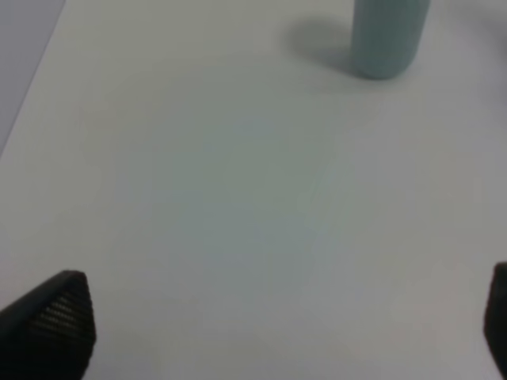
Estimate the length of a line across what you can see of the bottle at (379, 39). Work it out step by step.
Real span ≈ 5.8 cm
Edges: (352, 39), (419, 39)
Span in the image = 419 - 352 = 67 px
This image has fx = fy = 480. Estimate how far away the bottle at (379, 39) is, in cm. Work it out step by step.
Depth = focal length × real span / span in the image = 480 × 5.8 / 67 = 41.6 cm
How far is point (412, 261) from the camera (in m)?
0.344
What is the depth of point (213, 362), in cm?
31.2
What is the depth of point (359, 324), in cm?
32.0
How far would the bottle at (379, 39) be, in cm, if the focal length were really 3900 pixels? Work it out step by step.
Depth = focal length × real span / span in the image = 3900 × 5.8 / 67 = 337.6 cm
